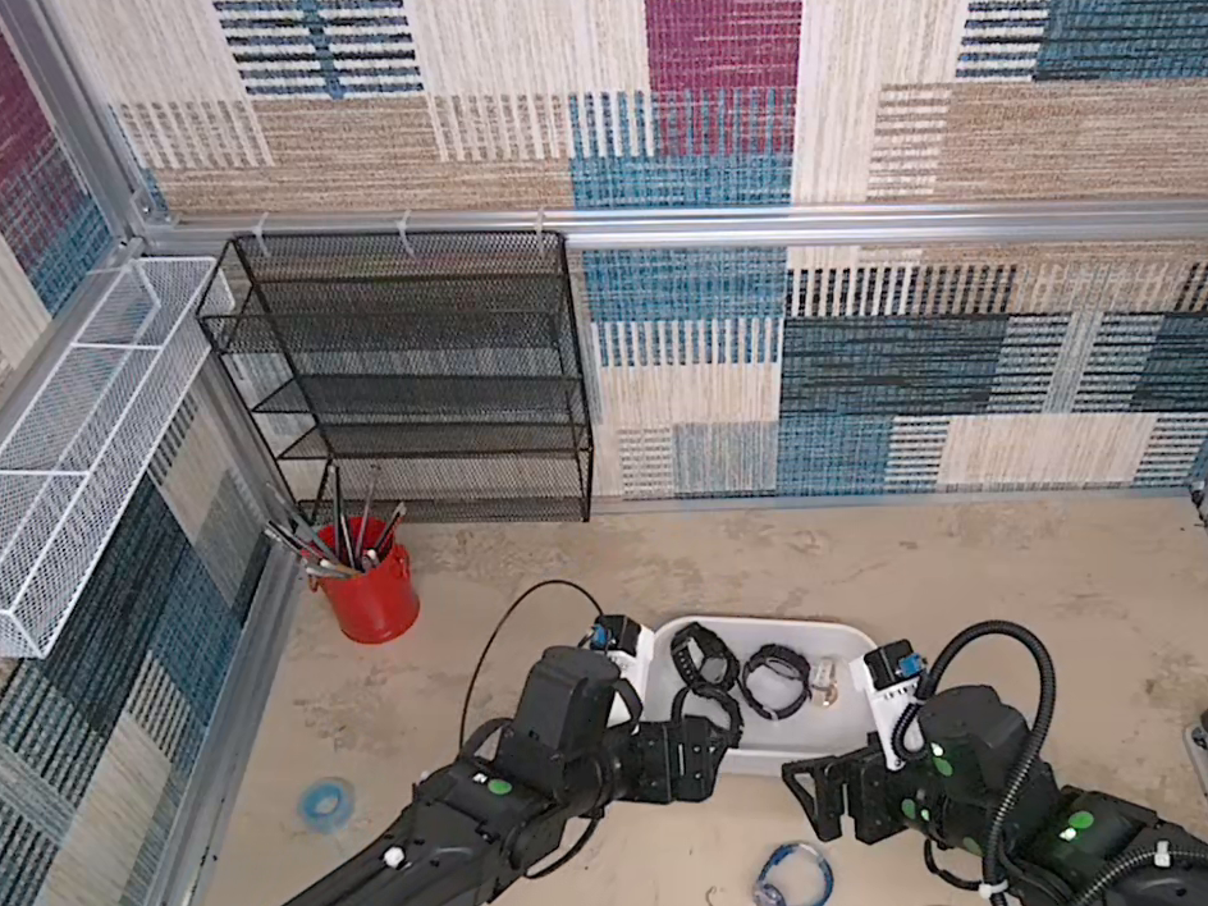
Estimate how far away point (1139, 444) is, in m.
1.222
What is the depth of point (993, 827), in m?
0.618
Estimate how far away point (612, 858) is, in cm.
94.4
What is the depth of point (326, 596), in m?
1.062
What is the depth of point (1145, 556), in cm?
119.2
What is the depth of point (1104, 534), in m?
1.210
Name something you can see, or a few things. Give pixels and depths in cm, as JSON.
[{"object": "translucent blue plastic watch", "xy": [795, 883], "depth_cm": 92.0}, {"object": "red metal pen cup", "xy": [376, 602], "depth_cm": 110.2}, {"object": "pens in red cup", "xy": [347, 556], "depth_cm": 107.0}]
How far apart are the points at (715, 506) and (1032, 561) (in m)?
0.402
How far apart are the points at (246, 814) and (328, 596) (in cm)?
24.1
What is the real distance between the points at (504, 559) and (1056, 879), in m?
0.777
